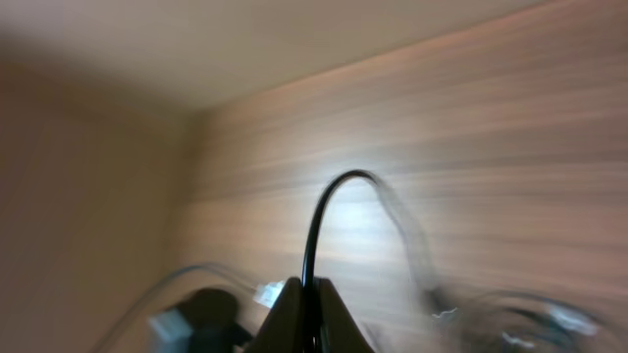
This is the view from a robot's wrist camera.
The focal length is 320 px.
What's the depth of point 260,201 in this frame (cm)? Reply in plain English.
That's 70.5 cm.

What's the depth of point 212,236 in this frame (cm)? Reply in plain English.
That's 78.3 cm.

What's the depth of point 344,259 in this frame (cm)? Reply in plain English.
That's 54.5 cm.

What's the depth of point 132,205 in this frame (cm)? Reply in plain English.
That's 82.9 cm.

